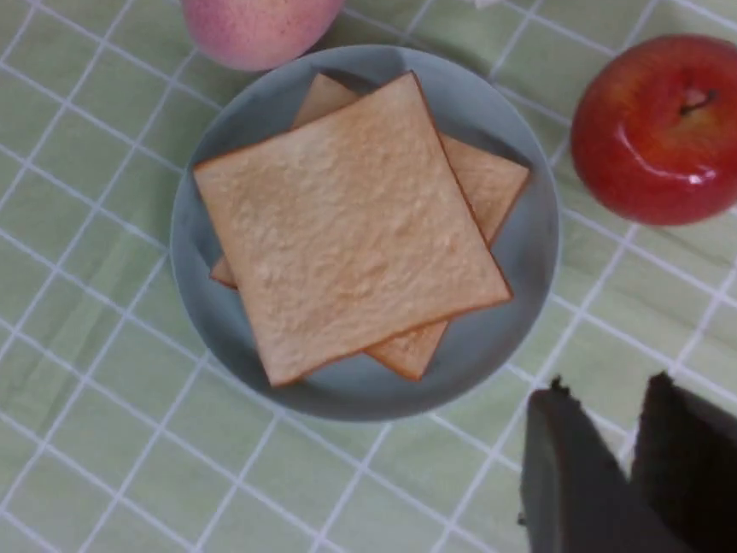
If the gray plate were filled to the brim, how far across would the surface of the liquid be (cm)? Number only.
17.7
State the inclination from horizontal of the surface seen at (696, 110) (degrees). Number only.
12
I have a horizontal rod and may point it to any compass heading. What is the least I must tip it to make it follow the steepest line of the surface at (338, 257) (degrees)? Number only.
1
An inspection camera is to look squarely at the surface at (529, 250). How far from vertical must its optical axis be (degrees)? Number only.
36
